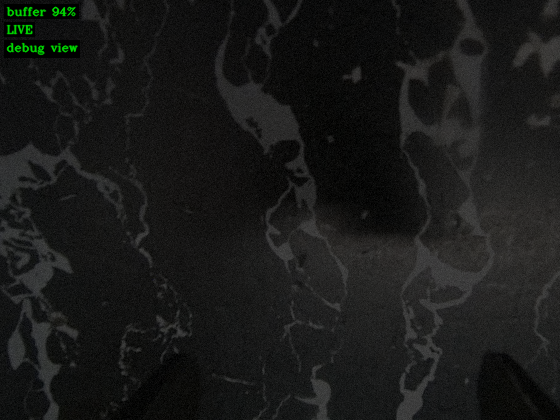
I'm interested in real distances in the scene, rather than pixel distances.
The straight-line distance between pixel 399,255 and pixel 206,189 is 6.6 cm.
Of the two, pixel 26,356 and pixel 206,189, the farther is pixel 26,356.
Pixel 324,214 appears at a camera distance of 13.2 cm.
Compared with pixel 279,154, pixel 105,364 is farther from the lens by 4.5 cm.
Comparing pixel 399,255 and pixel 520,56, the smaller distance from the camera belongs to pixel 520,56.
